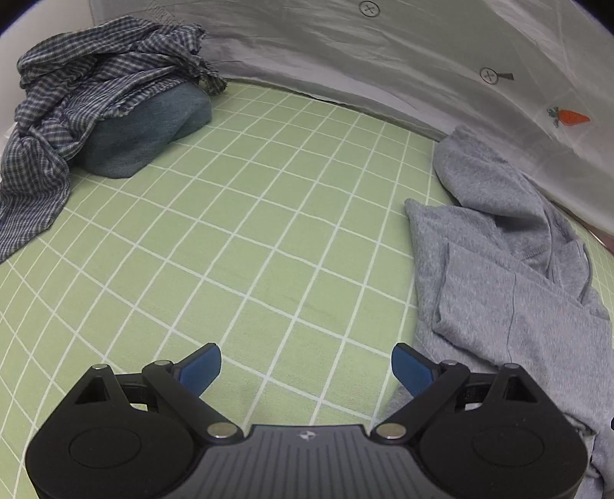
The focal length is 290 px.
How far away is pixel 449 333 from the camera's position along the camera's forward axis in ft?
0.602

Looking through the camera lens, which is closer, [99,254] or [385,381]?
[385,381]

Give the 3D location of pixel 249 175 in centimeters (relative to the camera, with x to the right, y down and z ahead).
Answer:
(-5.9, -10.4, 27.3)

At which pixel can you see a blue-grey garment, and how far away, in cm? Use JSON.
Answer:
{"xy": [154, 127], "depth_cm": 25.8}

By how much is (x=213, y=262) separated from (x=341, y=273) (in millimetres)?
102

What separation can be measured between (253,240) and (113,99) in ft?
0.772

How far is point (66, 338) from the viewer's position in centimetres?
16.8

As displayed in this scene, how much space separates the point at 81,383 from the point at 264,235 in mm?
186

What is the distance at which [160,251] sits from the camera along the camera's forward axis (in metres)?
0.218

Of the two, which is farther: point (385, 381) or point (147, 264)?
point (147, 264)

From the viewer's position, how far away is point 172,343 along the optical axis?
0.182 m

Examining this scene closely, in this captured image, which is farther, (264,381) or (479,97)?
(479,97)

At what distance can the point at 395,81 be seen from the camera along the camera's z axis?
34.0 cm

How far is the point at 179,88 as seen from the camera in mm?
277

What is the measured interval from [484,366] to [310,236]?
0.586ft

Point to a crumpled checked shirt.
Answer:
(88, 96)

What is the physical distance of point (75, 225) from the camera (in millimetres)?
222

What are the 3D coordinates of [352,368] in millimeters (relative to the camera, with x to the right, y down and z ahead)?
(31, 62, 188)

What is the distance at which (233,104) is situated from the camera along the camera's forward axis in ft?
1.156
